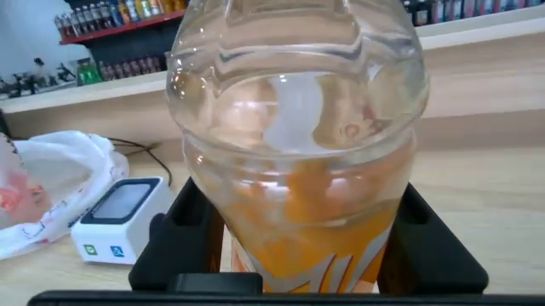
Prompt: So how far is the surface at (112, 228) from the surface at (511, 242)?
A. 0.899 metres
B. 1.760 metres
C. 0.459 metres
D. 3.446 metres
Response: C. 0.459 metres

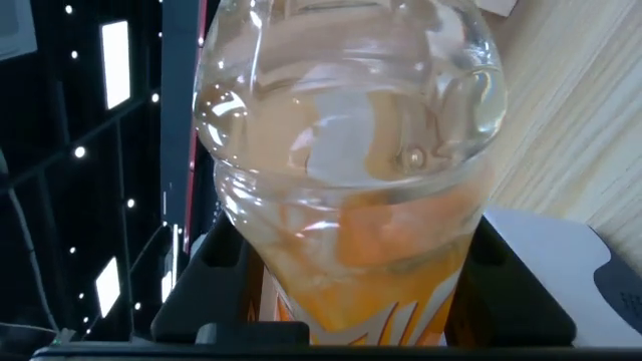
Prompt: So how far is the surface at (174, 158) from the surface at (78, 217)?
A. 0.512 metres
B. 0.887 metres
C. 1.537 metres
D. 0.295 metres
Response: C. 1.537 metres

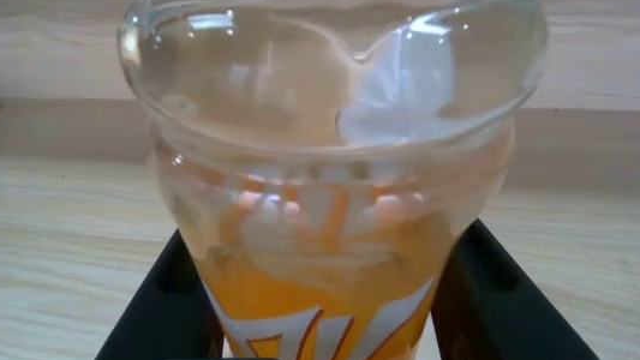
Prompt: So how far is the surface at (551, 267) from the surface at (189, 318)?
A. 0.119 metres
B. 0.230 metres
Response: B. 0.230 metres

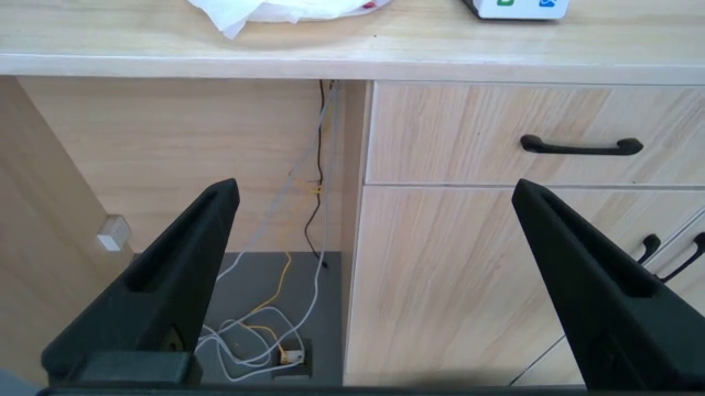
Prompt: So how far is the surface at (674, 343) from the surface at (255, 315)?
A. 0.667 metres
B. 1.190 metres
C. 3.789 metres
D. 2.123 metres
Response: B. 1.190 metres

